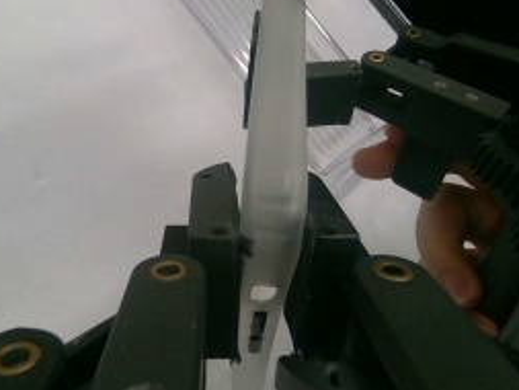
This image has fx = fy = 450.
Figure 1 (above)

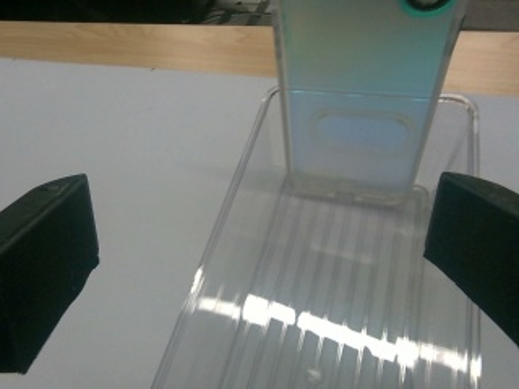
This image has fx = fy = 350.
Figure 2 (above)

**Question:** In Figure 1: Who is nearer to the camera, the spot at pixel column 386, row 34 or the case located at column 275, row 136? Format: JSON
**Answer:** {"answer": "case located at column 275, row 136"}

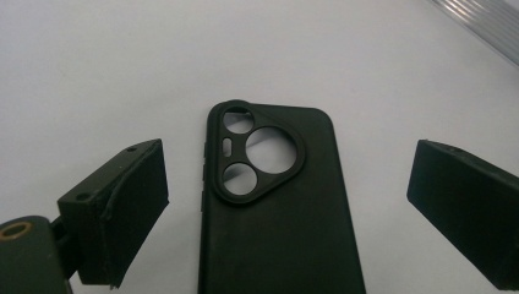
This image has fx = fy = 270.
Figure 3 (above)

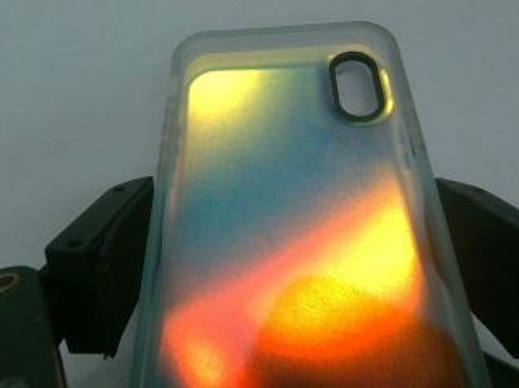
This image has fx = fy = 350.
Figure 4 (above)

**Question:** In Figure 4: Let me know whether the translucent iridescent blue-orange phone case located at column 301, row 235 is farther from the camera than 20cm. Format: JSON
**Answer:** {"answer": false}

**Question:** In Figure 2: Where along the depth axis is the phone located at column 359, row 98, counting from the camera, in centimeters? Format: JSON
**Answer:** {"answer_cm": 18.1}

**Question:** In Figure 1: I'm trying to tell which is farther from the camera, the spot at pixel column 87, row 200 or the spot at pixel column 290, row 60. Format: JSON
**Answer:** {"answer": "spot at pixel column 87, row 200"}

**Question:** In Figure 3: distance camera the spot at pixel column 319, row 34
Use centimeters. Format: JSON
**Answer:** {"answer_cm": 22.1}

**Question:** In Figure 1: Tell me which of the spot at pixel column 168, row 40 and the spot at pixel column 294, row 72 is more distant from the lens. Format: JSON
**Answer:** {"answer": "spot at pixel column 168, row 40"}

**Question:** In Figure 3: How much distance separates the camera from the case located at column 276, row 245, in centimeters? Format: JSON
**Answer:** {"answer_cm": 12.5}

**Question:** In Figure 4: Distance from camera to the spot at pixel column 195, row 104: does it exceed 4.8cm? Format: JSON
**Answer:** {"answer": true}

